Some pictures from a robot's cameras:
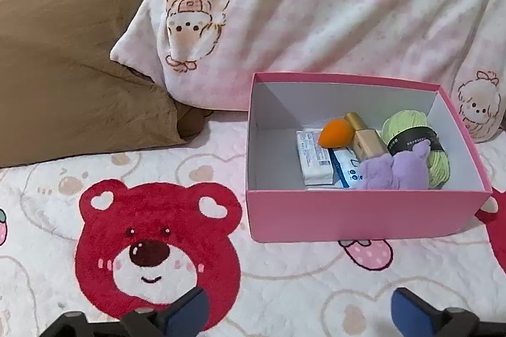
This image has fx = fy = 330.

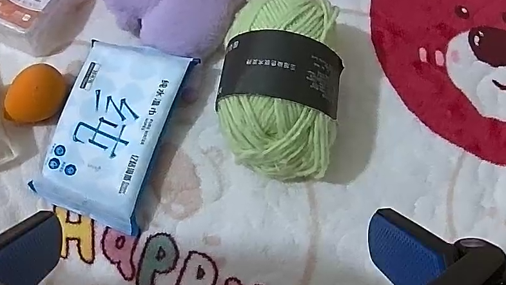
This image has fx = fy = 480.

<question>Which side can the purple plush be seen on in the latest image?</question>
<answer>left</answer>
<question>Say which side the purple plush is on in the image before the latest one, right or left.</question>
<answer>right</answer>
